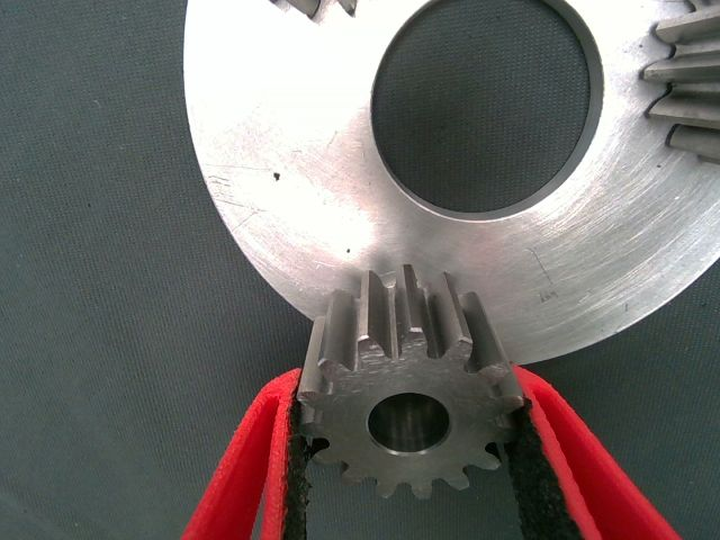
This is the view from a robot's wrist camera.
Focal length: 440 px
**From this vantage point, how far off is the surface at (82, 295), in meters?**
0.129 m.

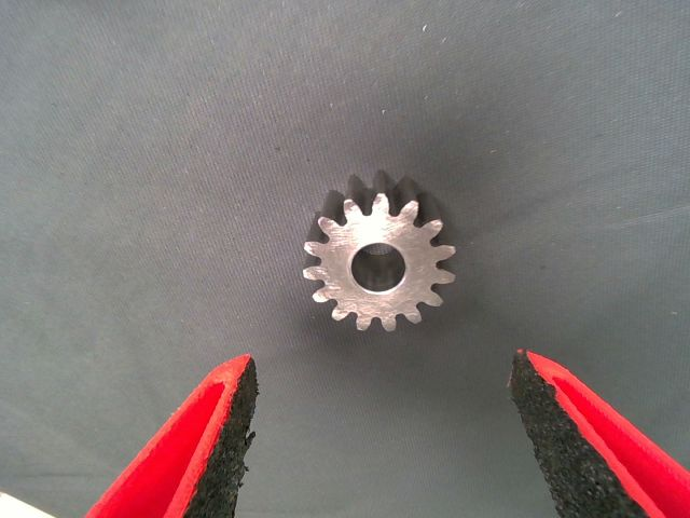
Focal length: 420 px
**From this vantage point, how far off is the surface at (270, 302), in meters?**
0.150 m.

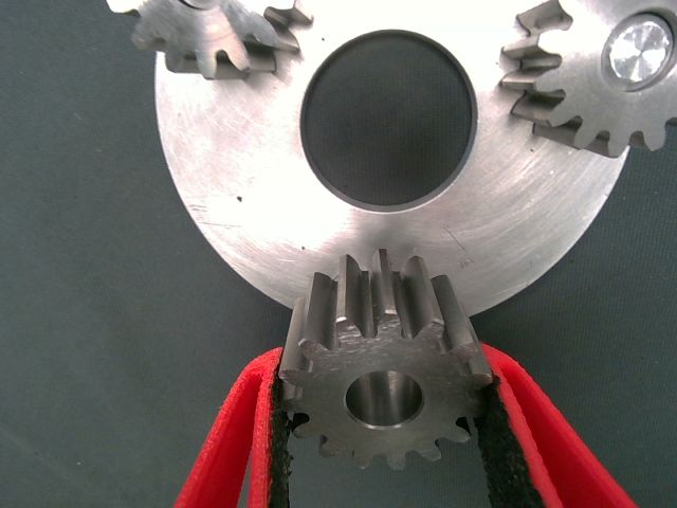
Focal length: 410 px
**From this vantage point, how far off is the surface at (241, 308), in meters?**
0.150 m.

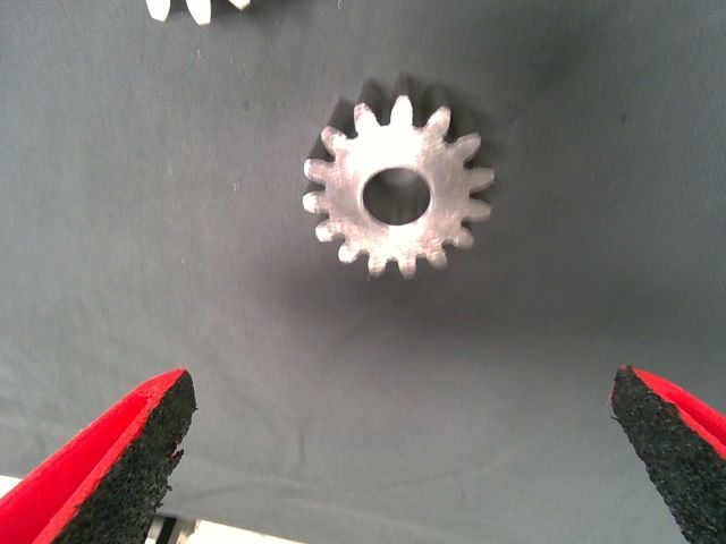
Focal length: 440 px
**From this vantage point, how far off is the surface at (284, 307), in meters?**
0.149 m.

